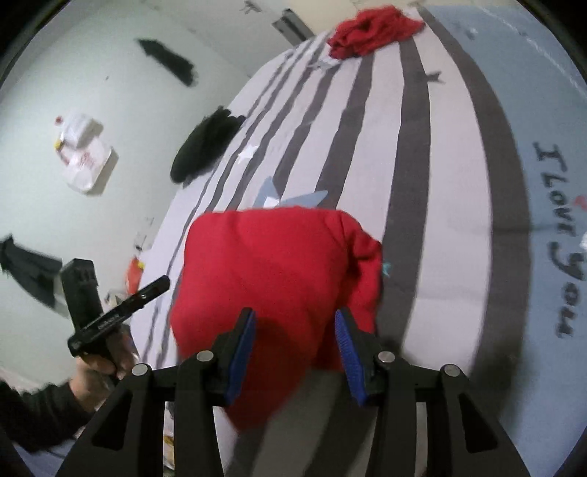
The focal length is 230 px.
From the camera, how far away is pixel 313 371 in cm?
17.9

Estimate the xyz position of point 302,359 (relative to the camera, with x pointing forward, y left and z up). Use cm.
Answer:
(14.4, -0.6, -8.5)

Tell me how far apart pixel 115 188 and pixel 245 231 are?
6.192 ft

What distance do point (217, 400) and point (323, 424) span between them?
5.75 inches

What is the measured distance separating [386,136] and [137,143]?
203.6cm

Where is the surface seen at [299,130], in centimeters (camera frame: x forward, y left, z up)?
(37.5, -1.0, 19.5)

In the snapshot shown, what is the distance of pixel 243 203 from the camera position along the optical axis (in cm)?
37.4

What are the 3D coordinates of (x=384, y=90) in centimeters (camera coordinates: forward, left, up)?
(28.3, -14.1, 23.7)

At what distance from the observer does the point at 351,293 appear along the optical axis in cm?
18.0

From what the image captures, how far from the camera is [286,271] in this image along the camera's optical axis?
0.168 meters

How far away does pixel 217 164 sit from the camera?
56.1 centimetres

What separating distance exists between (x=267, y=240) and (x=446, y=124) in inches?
9.36

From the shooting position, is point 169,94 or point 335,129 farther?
point 169,94

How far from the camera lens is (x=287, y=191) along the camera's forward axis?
12.29 inches

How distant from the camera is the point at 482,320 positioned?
0.113 metres

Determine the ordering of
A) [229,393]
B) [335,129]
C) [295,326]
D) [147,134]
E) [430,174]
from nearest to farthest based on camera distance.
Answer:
1. [229,393]
2. [295,326]
3. [430,174]
4. [335,129]
5. [147,134]

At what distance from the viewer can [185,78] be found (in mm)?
1681

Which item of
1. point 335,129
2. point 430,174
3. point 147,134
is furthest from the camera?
point 147,134

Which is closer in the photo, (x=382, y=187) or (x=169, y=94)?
(x=382, y=187)

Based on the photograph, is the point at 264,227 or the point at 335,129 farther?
the point at 335,129

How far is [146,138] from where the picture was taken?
5.051 ft

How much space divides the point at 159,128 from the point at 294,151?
195.5cm

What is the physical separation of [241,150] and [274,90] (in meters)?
0.272
